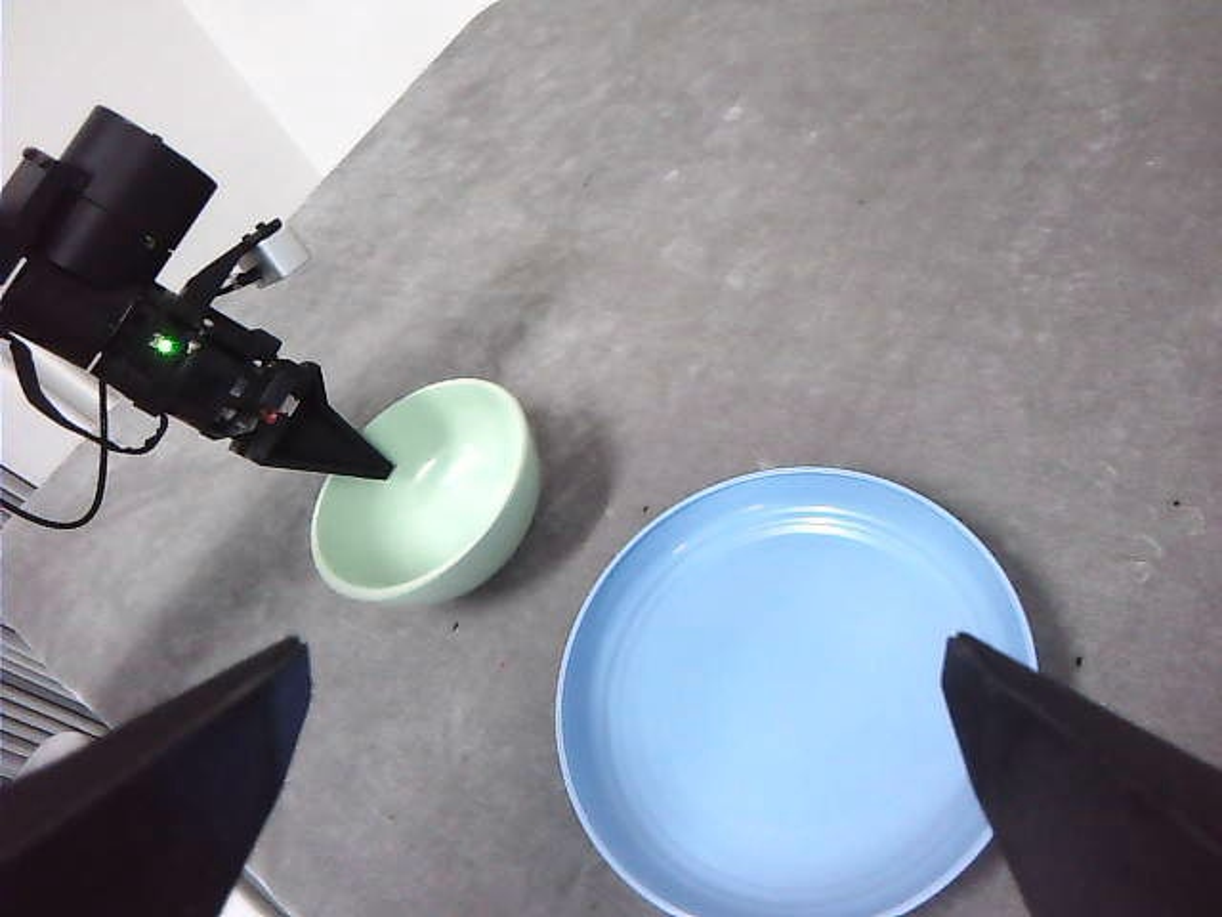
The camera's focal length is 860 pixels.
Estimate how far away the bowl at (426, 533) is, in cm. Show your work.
True size: about 13.3 cm
Opposite edges: (357, 598), (511, 396)
Size in pixels = sqrt((511 - 357)^2 + (598 - 396)^2) = 254 px
Depth = focal length * true size / size in pixels = 860 * 13.3 / 254 = 45.0 cm
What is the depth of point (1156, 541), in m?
0.348
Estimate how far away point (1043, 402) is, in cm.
40.4
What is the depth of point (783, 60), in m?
0.649
